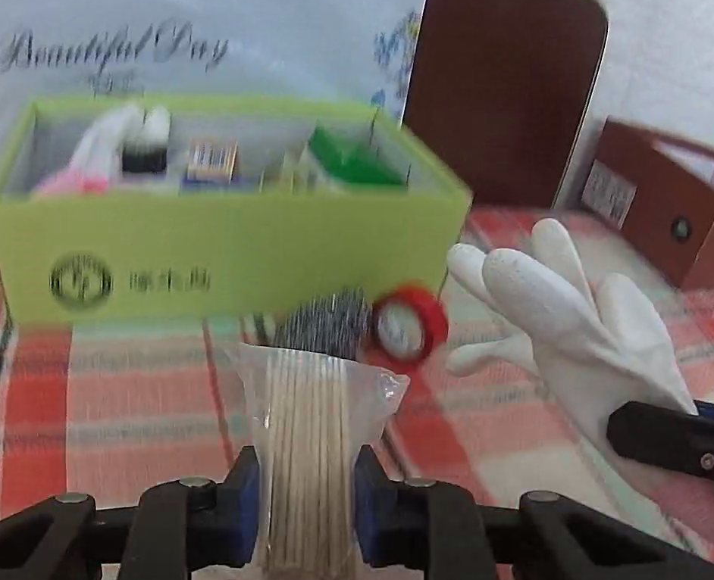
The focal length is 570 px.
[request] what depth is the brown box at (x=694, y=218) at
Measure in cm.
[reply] It's roughly 47.0 centimetres from the lens.
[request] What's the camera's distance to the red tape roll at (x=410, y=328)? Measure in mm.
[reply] Roughly 323 millimetres.
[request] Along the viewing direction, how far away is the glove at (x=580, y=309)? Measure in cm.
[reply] The camera is 15.9 centimetres from the glove at (x=580, y=309).
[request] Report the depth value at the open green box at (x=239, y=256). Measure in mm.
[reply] Depth: 304 millimetres.
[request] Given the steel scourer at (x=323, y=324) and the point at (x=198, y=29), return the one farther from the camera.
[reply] Farther: the point at (x=198, y=29)
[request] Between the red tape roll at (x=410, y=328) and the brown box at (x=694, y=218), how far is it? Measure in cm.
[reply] I'd say 34.3 centimetres.
